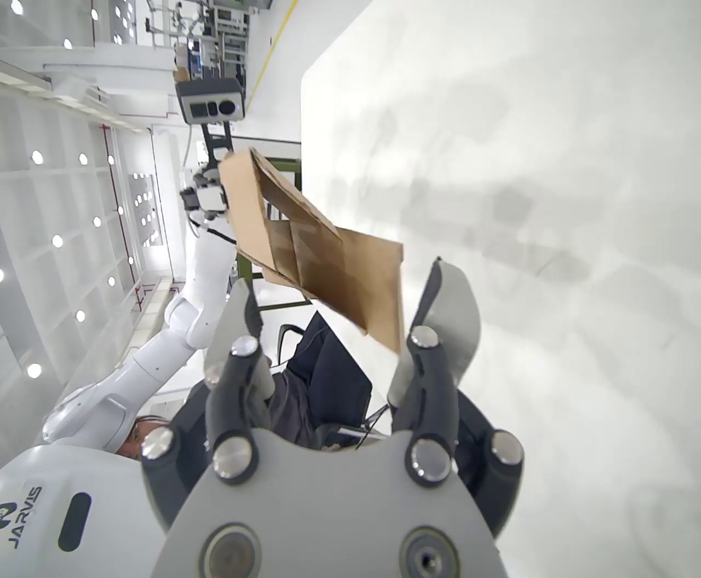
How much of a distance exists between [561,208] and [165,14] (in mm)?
6192

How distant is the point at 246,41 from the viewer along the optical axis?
4291 millimetres

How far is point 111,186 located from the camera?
567.5 centimetres

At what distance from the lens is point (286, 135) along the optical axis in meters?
2.873

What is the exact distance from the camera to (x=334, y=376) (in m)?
0.813

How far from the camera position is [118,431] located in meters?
0.468

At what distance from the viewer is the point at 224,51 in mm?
4193

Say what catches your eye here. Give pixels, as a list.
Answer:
- carton [328, 263]

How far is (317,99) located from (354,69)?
0.568 feet

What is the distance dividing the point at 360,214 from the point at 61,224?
6.579 m

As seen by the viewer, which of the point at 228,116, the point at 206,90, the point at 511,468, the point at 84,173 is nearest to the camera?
the point at 511,468

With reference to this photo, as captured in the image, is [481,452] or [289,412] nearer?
[481,452]

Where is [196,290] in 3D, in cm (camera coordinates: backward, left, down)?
(-46.9, 26.2, 3.4)

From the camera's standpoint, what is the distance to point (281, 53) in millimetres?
2789

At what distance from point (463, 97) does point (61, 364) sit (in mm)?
6550

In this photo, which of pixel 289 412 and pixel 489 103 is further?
pixel 289 412

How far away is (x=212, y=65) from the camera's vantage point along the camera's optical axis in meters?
4.312

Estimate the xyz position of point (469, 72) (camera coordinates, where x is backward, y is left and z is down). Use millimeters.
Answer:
(-225, -117, -181)
